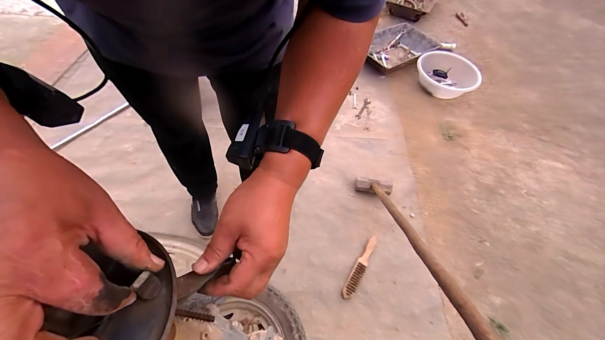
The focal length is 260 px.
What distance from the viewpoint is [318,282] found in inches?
36.31

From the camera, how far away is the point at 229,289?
247 millimetres

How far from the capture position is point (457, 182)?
113.4cm

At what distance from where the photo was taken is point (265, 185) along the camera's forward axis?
0.879 ft

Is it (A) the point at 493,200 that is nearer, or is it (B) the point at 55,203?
(B) the point at 55,203

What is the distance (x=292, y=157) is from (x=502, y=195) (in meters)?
1.198

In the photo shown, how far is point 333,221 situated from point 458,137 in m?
0.813

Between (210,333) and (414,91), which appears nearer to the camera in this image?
(210,333)

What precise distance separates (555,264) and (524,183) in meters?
0.398

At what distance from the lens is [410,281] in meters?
0.910

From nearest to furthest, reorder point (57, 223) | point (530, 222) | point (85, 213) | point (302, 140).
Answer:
point (57, 223)
point (85, 213)
point (302, 140)
point (530, 222)

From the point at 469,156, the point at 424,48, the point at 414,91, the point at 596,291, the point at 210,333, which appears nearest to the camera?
the point at 210,333

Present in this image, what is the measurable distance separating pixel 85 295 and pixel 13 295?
0.099 feet

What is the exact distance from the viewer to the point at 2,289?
0.438 feet

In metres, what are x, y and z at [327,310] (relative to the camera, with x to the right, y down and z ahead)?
(0.084, 0.468, 0.866)

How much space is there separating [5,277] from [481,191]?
1371 millimetres

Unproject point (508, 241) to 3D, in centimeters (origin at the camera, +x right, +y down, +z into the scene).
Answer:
(78.8, 27.3, 99.5)

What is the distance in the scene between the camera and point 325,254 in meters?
0.978

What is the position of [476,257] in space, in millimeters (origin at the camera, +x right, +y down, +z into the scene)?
(641, 324, 960)

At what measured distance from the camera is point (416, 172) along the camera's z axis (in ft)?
3.877

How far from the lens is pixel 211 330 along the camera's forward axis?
16.93 inches

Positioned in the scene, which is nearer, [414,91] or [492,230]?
[492,230]

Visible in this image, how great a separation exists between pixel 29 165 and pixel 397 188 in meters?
1.104
